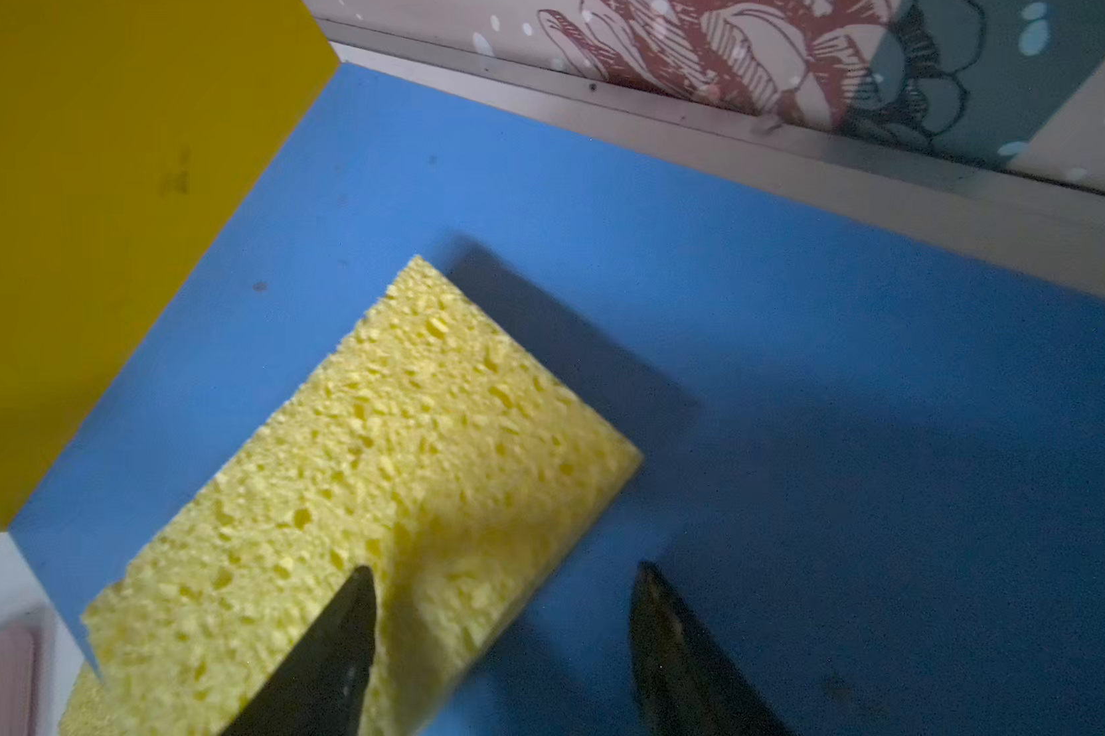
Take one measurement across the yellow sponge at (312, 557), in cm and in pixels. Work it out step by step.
Actual span ≈ 7.7 cm
Endpoints: (220, 471), (453, 688)
Span in pixels = √((453 - 220)² + (688 - 471)²) = 318 px
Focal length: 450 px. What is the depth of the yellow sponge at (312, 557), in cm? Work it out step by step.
Distance from the camera = focal length × actual span / span in pixels = 450 × 7.7 / 318 = 10.9 cm
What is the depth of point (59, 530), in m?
0.147
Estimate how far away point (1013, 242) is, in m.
0.230
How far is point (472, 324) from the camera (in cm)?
11.4
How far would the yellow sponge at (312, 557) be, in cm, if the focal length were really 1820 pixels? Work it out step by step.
Distance from the camera = focal length × actual span / span in pixels = 1820 × 7.7 / 318 = 44.1 cm
